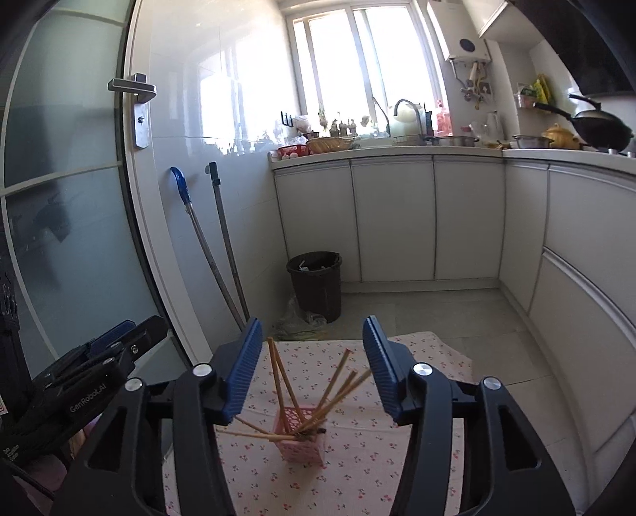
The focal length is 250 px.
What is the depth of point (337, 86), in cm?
150.0
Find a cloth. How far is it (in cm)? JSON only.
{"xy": [310, 362], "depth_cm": 57.6}
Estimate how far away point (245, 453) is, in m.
0.347
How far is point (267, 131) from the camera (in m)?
1.153
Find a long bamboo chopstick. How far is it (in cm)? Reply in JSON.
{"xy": [348, 351], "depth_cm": 33.9}
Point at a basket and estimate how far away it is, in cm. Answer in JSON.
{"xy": [318, 145], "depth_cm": 119.6}
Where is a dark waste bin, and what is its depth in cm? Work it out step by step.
Position in the image: (317, 283)
Edge pixels: (293, 286), (340, 287)
Apparent size = sqrt((340 - 293)**2 + (287 - 286)**2) = 47 px
True size ~ 21.7 cm
Depth = focal length * true size / apparent size = 250 * 21.7 / 47 = 115.4 cm
